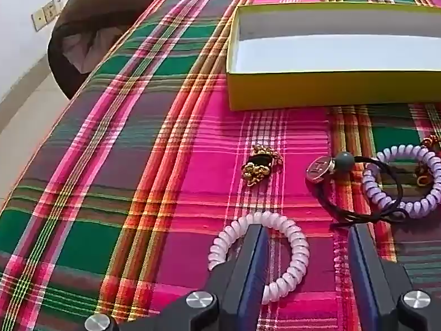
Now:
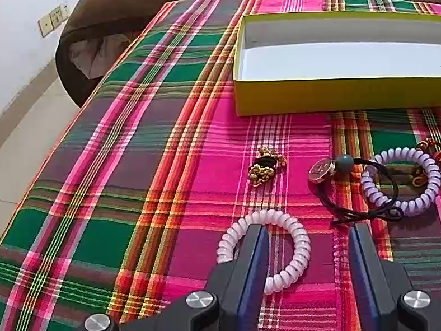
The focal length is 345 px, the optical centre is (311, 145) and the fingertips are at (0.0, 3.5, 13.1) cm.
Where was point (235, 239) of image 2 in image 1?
[228, 243]
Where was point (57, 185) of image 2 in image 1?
[42, 184]
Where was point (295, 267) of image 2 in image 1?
[293, 275]
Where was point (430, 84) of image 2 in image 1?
[433, 78]
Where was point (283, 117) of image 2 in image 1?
[279, 112]
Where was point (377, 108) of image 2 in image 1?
[378, 103]
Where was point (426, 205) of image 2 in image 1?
[432, 207]
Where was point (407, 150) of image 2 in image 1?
[411, 147]
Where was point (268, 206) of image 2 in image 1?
[263, 208]
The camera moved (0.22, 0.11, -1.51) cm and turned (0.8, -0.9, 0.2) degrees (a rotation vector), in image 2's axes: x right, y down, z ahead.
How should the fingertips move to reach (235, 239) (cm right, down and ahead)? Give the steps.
Same point in image 1: (228, 243)
Lens distortion: small
With the camera's turn undone = (228, 243) rotated by (-0.8, 0.9, -0.2) degrees = (234, 248)
Shift in y = 248 - 239 = 9 px, too small to triangulate
Depth ≈ 19.1 cm
Right of the camera ≈ -4.4 cm
Down from the camera ≈ 5.4 cm
From the fingertips = (right, down, depth) - fingertips = (-4.4, 5.4, 19.1) - (0.0, 3.5, 13.1) = (-4.4, 1.9, 6.0) cm
Would closing now pinch that exact spot? no
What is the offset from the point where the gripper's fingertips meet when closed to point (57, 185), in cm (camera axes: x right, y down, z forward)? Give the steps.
Same point in image 1: (42, 184)
Lens distortion: too large to triangulate
Depth ≈ 21.2 cm
Right of the camera ≈ -19.5 cm
Down from the camera ≈ 3.1 cm
From the fingertips = (right, down, depth) - fingertips = (-19.5, 3.1, 21.2) - (0.0, 3.5, 13.1) = (-19.5, -0.4, 8.1) cm
Would closing now pinch that exact spot? no
